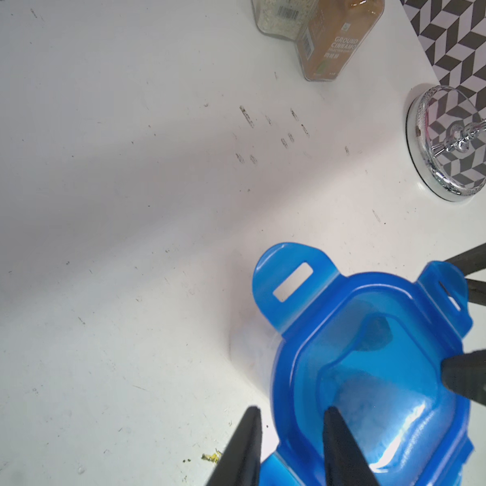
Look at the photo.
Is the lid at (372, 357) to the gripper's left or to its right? Right
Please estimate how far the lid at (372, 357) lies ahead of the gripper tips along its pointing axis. 0.023 m
